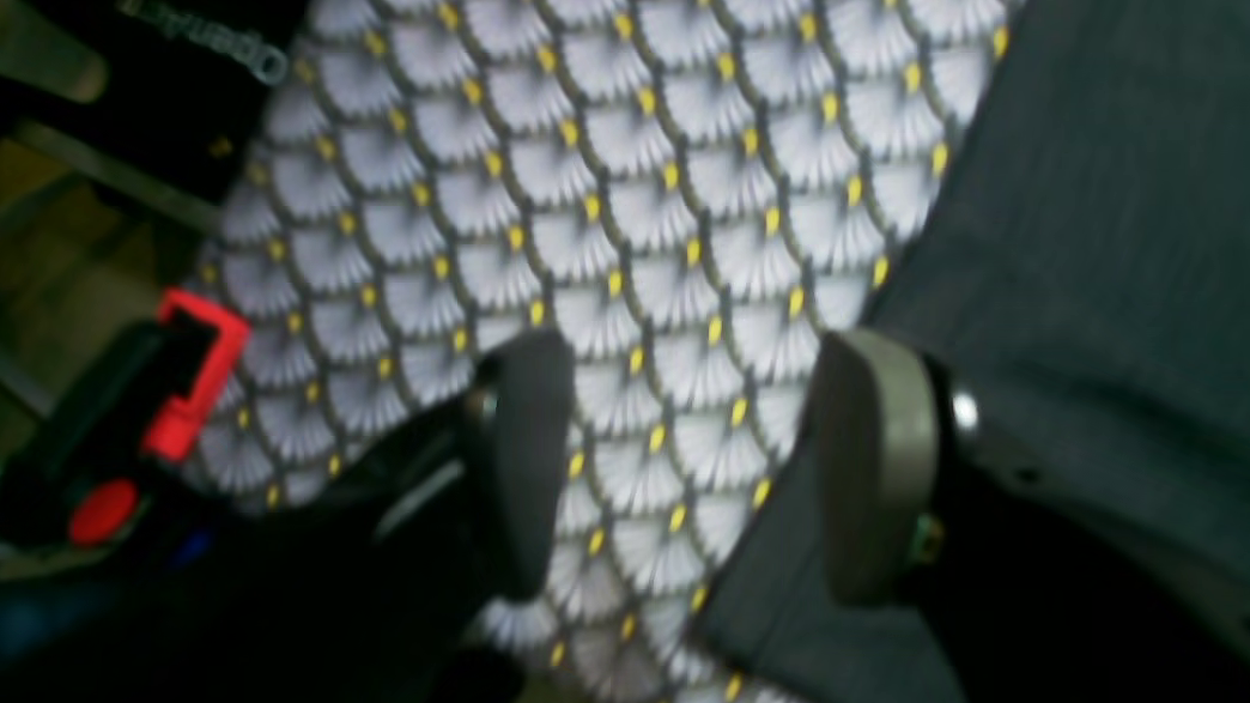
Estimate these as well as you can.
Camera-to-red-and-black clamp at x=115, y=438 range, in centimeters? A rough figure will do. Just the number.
22
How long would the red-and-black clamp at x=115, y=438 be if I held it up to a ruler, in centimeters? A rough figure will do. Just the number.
10
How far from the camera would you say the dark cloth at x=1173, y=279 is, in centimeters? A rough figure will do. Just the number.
20
